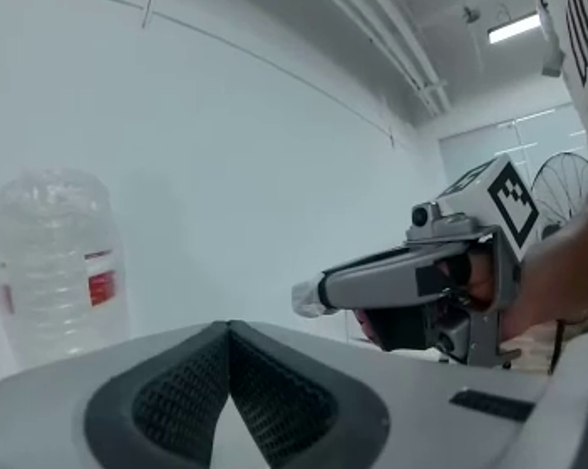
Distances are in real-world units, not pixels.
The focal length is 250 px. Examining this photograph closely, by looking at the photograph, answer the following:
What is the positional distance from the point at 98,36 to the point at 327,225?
50.86 inches

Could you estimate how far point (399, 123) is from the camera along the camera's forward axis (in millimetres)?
2439

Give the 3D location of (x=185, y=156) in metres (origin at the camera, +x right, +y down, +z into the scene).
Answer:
(-0.356, -0.259, 0.757)

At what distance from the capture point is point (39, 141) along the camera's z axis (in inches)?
16.52

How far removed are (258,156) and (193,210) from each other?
381mm

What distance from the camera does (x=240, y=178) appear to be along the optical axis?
930 mm

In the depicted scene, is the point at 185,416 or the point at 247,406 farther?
the point at 247,406

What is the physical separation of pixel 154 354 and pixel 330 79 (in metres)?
1.783

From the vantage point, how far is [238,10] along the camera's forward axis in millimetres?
948

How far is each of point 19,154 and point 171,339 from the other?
29.42 inches

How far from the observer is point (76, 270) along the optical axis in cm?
34.0

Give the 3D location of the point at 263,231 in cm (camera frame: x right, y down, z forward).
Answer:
(-11.8, -0.9, 100.8)

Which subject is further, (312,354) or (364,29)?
(364,29)

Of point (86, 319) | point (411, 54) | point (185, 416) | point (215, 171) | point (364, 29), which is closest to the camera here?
point (185, 416)

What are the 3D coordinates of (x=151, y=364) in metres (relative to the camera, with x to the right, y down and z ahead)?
(-0.041, 0.042, 0.066)

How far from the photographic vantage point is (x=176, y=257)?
0.732 metres

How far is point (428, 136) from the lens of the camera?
2941mm

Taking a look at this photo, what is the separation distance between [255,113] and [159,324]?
900mm

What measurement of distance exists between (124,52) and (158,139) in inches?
13.54

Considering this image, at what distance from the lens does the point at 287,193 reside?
1123 millimetres

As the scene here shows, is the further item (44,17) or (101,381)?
(44,17)

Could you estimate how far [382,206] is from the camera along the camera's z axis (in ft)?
6.172

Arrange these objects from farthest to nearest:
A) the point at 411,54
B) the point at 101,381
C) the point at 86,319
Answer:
the point at 411,54 > the point at 86,319 > the point at 101,381
